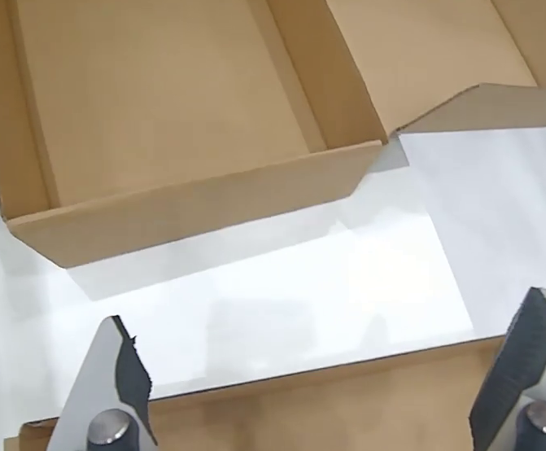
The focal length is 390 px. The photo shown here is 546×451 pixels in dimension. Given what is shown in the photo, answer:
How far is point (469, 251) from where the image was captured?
934 millimetres

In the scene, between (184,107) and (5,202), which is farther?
(184,107)

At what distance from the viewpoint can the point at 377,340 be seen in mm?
262

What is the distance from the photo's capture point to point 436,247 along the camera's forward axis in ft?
0.96

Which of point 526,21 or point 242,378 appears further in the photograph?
point 526,21

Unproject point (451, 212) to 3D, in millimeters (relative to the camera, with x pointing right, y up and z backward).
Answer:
(459, 29, -973)

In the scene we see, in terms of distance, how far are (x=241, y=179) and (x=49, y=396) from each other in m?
0.17

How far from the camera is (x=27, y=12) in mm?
334

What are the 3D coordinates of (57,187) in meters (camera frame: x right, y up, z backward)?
(-0.144, 0.023, -0.288)

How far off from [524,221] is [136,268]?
104.5cm

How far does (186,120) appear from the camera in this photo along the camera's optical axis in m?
0.31

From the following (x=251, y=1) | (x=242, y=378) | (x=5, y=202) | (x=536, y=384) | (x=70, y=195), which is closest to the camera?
(x=536, y=384)

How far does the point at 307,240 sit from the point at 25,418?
0.20 m

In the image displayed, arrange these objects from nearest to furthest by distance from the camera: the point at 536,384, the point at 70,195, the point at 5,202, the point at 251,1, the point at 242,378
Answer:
the point at 536,384 < the point at 5,202 < the point at 242,378 < the point at 70,195 < the point at 251,1

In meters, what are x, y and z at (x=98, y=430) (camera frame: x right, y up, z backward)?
(-0.036, -0.042, -0.080)

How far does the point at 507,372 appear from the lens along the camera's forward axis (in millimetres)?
79

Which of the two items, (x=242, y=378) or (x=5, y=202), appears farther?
(x=242, y=378)

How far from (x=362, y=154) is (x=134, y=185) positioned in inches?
6.27

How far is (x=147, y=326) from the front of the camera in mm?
258

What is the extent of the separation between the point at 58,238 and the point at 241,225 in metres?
0.11

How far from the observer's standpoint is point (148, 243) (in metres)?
0.27

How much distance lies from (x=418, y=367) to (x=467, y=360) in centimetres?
3.8

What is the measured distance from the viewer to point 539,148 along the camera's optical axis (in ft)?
3.54
